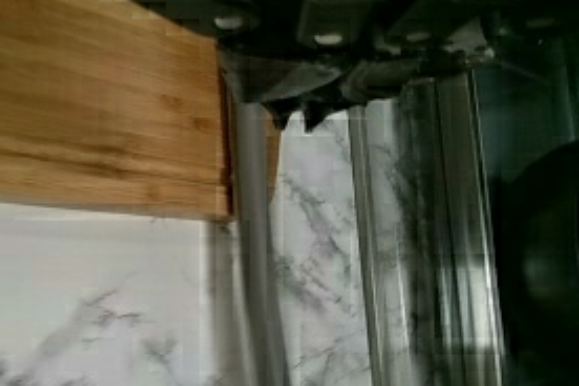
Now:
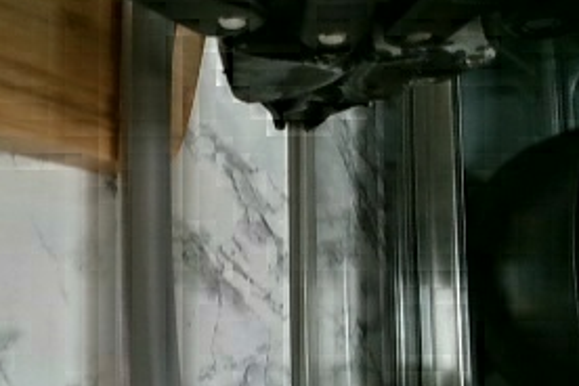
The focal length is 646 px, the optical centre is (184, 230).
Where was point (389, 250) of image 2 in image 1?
[432, 251]
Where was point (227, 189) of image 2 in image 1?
[303, 220]
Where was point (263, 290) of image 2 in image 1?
[335, 295]
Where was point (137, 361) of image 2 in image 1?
[262, 357]
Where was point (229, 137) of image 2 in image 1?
[301, 179]
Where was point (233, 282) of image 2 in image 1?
[312, 291]
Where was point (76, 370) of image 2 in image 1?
[212, 364]
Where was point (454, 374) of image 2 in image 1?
[489, 347]
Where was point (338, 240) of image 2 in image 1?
[391, 249]
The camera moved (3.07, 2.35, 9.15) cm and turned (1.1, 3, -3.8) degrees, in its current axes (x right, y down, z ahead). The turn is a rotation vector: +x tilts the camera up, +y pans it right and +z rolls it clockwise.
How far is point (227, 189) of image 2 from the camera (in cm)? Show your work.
In image 1: (303, 220)
Lens distortion: small
Corrected for the turn = (303, 220) rotated by (-1.1, -3, 3.8) degrees = (268, 239)
Shift in y = 239 - 189 = 50 px
Pixels from centre = 239 - 230 = 9 px
Depth = (focal length · move down - pixels from centre · move ahead) / shift = (646 · 2.35 - 9 · 9.15) / 50 = (1518.1 - 82.35) / 50 = 1435.75 / 50 = 28.7 cm
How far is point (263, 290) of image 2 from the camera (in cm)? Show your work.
In image 1: (335, 295)
Lens distortion: small
Corrected for the turn = (335, 295) rotated by (-1.1, -3, 3.8) degrees = (295, 315)
Shift in x = 295 - 263 = 32 px
Pixels from centre = 295 - 184 = 111 px
Depth = (focal length · move right - pixels from centre · move ahead) / shift = (646 · 3.07 - 111 · 9.15) / 32 = (1983.22 - 1015.65) / 32 = 967.57 / 32 = 30.2 cm
